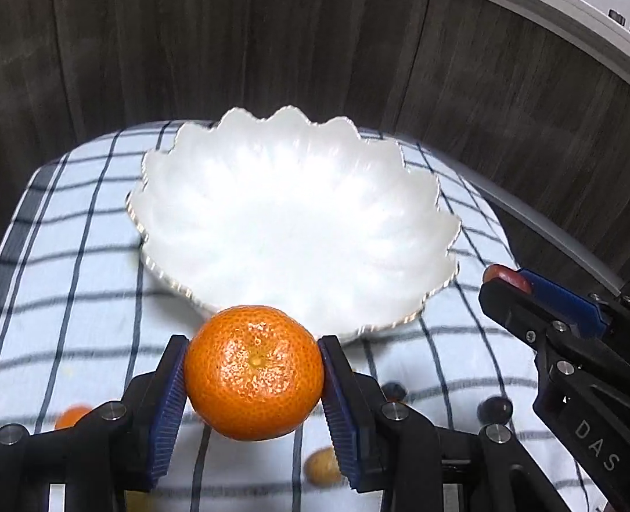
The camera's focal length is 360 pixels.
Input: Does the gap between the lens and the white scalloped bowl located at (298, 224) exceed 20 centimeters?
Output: Yes
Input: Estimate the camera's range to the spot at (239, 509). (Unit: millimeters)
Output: 176 millimeters
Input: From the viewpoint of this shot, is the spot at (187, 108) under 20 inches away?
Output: No
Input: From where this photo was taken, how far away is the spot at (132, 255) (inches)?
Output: 11.3 inches
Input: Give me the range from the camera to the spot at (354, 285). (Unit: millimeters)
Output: 312 millimeters
